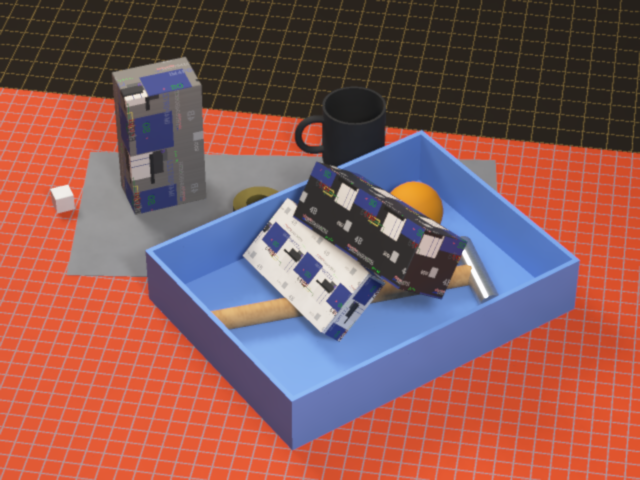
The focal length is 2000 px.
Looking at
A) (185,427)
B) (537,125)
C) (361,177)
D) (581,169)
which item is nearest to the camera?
(185,427)

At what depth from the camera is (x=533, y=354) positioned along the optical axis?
2289mm

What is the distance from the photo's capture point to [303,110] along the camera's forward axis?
4101mm

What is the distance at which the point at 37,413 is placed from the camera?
7.271ft

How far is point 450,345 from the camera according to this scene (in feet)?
7.348

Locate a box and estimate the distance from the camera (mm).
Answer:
(160, 135), 2414 mm

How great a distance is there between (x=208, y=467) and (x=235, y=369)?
12.4cm

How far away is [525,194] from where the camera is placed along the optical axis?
2.510m

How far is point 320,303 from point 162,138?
0.304 m

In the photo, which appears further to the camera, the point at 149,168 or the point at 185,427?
the point at 149,168

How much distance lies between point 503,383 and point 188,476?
1.231ft

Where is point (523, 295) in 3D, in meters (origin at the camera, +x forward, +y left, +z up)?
(2.270, -0.231, -0.063)

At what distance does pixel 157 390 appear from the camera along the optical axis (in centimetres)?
224.4

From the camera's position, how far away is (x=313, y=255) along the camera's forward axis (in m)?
2.311

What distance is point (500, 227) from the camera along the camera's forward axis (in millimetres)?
2406

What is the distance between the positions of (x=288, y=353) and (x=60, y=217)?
37.7 centimetres

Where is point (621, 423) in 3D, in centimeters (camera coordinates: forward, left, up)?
(220.5, -33.2, -20.2)

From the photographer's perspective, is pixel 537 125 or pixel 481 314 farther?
pixel 537 125
